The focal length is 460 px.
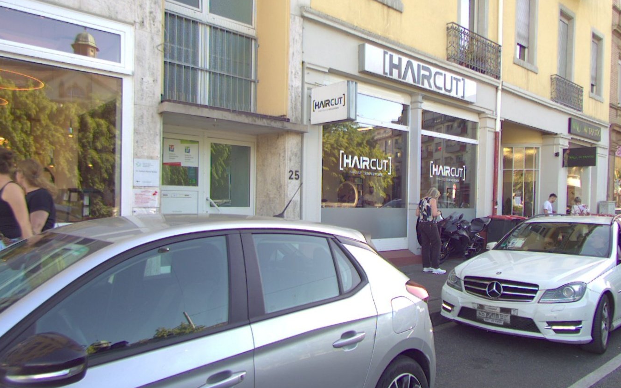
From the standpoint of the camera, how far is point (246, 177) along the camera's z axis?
8.63 metres

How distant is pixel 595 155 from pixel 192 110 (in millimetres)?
13548

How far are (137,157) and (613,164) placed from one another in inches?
742

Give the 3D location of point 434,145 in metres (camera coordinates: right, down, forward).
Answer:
(4.03, -1.53, 15.10)

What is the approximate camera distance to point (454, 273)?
18.9ft

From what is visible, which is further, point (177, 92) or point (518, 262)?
point (177, 92)

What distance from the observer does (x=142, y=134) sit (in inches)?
242

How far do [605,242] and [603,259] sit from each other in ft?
4.31

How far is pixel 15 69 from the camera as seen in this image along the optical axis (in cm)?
601

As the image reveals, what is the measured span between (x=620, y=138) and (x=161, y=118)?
1865cm

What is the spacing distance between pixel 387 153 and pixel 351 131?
5764 millimetres

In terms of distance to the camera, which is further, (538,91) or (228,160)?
(538,91)

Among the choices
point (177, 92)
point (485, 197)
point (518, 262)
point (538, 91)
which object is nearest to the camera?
point (518, 262)

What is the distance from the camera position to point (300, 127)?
766cm

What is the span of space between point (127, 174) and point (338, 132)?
1033cm

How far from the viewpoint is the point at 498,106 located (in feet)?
40.2

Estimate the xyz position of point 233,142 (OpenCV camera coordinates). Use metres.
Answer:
(-1.35, -0.86, 8.02)

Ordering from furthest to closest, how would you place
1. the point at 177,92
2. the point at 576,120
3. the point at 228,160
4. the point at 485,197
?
1. the point at 576,120
2. the point at 485,197
3. the point at 228,160
4. the point at 177,92

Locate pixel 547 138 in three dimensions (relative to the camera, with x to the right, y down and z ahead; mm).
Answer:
(7909, -1794, 15445)

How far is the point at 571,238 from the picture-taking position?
24.6 ft

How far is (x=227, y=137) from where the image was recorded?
7.97m

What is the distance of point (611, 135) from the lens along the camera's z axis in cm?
1814

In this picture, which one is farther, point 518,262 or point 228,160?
point 228,160
